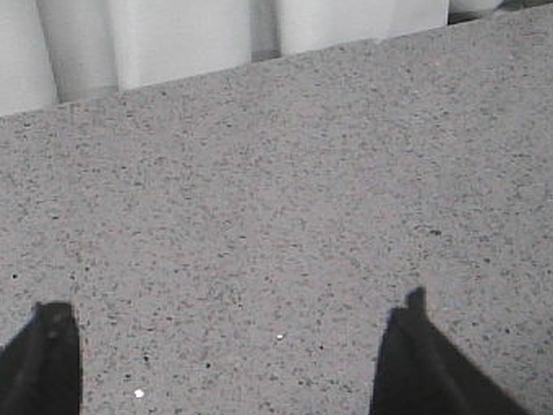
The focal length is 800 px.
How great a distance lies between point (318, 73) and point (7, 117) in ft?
0.66

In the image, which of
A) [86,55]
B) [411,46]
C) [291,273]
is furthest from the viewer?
[411,46]

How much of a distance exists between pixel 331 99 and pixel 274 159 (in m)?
0.07

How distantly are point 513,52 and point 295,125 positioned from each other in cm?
17.4

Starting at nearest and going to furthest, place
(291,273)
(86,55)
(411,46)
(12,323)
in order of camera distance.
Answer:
1. (12,323)
2. (291,273)
3. (86,55)
4. (411,46)

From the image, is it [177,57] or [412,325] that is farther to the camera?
[177,57]

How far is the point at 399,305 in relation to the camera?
41.2cm

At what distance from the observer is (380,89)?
518mm

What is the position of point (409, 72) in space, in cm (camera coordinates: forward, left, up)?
(53.3, -8.9, 9.0)

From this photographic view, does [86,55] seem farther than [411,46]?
No

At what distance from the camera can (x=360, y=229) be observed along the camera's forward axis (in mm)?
441

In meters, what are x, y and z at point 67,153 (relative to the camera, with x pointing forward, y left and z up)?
(0.457, 0.121, 0.031)

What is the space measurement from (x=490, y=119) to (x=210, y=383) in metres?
0.25

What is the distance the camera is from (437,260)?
432 mm

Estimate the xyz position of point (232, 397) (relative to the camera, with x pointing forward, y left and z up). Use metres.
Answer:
(0.370, 0.020, -0.085)

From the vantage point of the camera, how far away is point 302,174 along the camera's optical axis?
464 millimetres

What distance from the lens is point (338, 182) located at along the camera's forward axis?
1.514ft

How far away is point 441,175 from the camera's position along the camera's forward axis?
1.551 ft

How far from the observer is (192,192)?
44.7 centimetres

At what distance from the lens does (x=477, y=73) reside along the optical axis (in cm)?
53.8

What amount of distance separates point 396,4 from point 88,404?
0.33 metres

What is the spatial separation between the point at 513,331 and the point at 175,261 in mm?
171
